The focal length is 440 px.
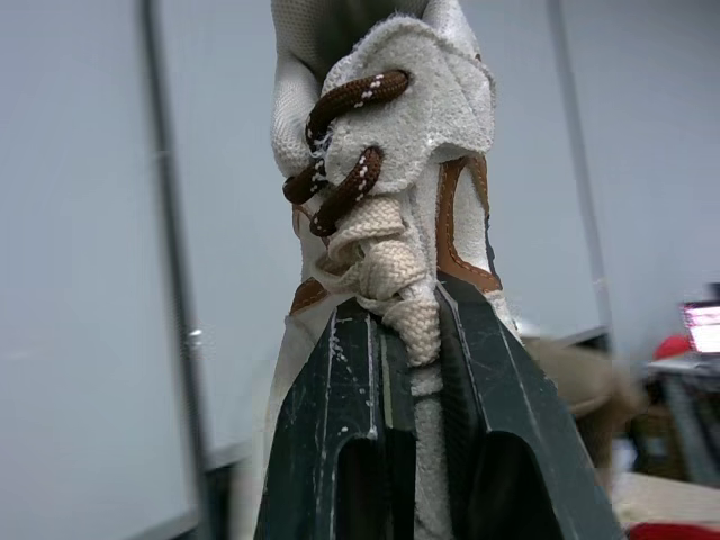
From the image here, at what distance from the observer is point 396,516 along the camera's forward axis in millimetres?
63

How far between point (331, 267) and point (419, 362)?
0.095 ft

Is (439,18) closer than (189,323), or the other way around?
(439,18)

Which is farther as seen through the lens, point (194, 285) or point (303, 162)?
point (194, 285)

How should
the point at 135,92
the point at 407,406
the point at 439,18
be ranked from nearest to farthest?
the point at 407,406 → the point at 439,18 → the point at 135,92

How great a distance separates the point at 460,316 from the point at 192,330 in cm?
79.9

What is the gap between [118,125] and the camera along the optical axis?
2.542 feet

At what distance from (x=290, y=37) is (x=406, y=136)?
0.041 m

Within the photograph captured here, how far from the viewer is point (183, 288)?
0.796 meters

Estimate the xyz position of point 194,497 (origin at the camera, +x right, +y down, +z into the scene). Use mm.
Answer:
(-294, 415, 769)

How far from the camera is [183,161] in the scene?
81.5cm

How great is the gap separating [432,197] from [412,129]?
0.015 m

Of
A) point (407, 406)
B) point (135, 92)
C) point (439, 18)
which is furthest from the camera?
point (135, 92)

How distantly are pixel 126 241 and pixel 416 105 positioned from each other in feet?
2.631

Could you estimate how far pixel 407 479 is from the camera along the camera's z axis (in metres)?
0.061

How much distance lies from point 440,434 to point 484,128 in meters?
0.060

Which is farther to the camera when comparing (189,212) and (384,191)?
(189,212)

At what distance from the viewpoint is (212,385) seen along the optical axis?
0.801m

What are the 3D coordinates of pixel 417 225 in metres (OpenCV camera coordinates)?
(0.011, -0.007, 0.084)

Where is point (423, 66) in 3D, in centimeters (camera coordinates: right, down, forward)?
(1.1, -3.6, 8.0)

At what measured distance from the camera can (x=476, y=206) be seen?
0.324 feet

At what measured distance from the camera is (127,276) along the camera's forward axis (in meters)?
0.759

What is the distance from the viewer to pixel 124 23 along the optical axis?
794 mm
